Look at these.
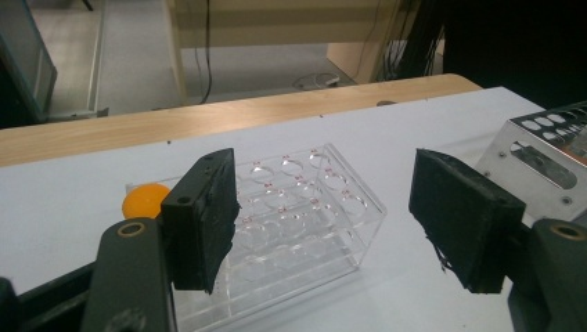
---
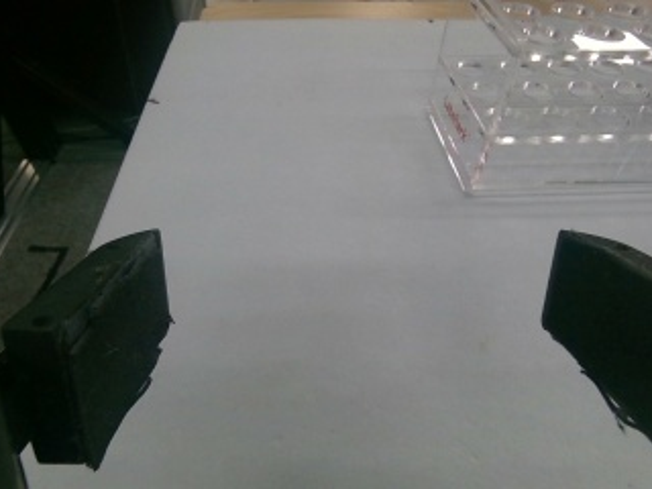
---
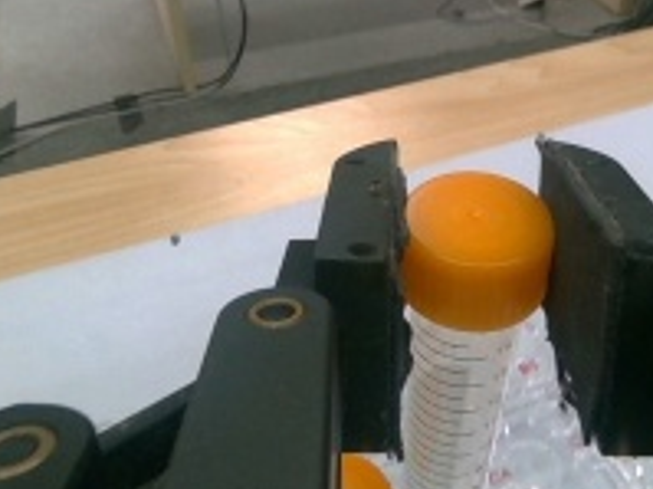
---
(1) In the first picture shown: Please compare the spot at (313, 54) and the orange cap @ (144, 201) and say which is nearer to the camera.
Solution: orange cap @ (144, 201)
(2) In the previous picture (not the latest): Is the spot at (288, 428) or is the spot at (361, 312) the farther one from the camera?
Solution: spot at (361, 312)
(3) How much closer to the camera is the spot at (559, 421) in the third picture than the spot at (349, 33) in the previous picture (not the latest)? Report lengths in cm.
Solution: 8.9
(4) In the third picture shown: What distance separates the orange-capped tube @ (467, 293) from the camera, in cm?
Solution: 9.3
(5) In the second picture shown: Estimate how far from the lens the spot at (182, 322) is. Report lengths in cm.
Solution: 16.0
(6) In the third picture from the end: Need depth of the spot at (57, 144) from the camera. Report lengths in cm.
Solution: 34.5
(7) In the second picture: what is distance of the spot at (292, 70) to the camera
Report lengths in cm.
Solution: 29.8
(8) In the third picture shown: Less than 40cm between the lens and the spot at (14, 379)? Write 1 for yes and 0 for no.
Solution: 1
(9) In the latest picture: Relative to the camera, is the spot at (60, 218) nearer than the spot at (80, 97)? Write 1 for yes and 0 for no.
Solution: 1
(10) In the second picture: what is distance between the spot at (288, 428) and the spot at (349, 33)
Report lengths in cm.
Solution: 30.3
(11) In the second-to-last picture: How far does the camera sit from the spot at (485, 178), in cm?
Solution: 22.6
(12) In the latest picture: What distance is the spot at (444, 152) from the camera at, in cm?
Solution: 40.5
